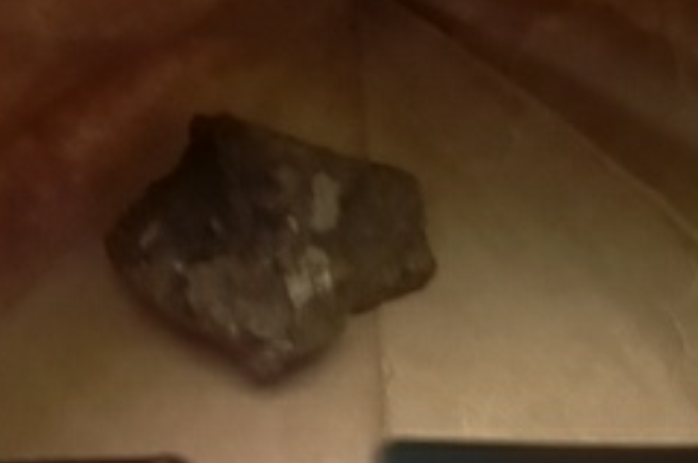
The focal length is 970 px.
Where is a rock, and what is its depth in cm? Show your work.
Location: (277, 235)
Endpoints: (178, 164), (368, 306)
Span in pixels = sqrt((368 - 178)^2 + (306 - 164)^2) = 237 px
Physical span: about 3.2 cm
Distance from the camera = focal length * physical span / span in pixels = 970 * 3.2 / 237 = 13.1 cm
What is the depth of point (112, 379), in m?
0.132
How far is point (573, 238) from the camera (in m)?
0.130
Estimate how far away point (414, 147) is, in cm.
13.7
